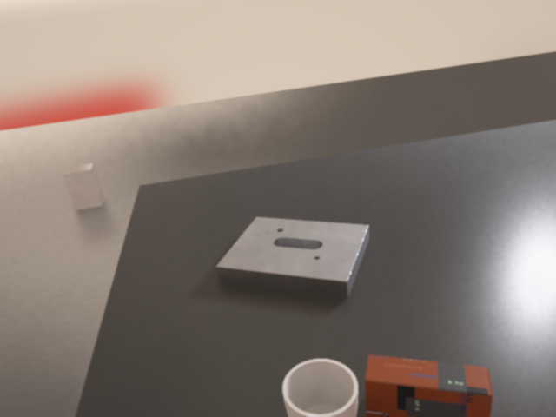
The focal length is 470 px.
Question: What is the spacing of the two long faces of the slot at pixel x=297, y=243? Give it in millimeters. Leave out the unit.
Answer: 19

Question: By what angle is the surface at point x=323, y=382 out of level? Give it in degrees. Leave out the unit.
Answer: 83

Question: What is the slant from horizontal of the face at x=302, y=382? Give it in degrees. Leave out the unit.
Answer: 85

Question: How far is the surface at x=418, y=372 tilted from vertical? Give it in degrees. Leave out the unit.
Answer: 90

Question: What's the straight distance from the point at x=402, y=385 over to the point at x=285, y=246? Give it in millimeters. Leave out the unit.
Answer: 235

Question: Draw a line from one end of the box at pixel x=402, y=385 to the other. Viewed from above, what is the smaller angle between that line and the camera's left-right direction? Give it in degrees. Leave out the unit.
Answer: 15

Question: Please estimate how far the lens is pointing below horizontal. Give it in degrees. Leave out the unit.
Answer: 26

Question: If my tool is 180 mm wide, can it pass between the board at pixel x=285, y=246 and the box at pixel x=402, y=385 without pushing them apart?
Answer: no

